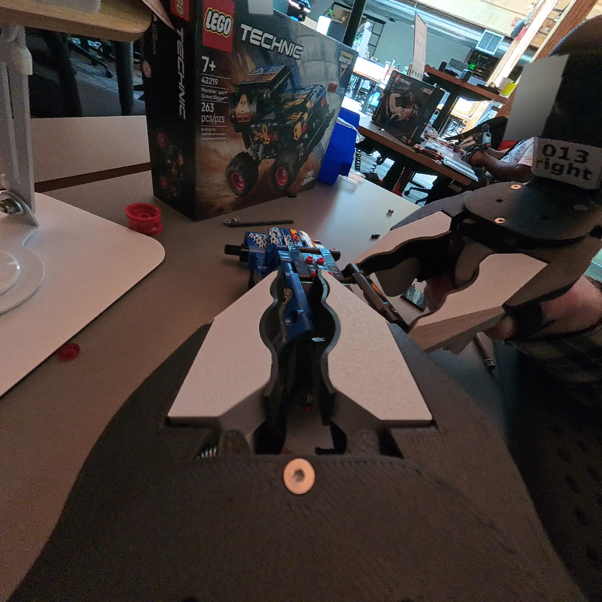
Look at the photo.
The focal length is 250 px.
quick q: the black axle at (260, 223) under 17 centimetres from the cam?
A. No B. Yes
A. No
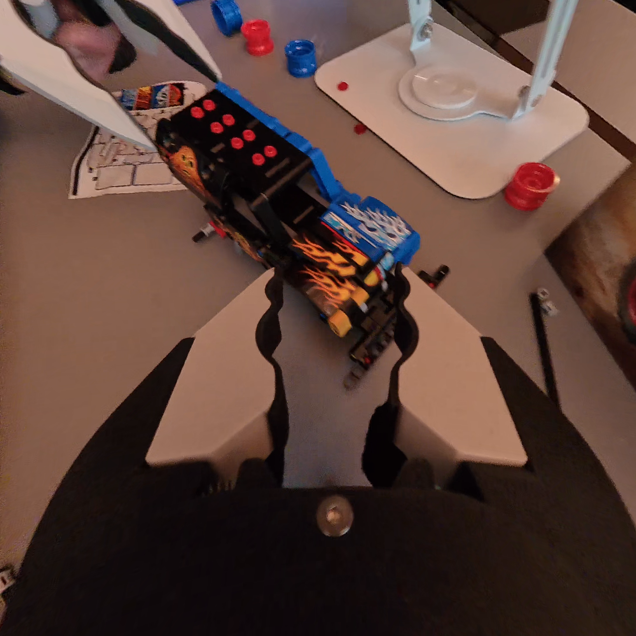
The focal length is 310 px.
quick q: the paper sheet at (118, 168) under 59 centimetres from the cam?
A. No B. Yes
B. Yes
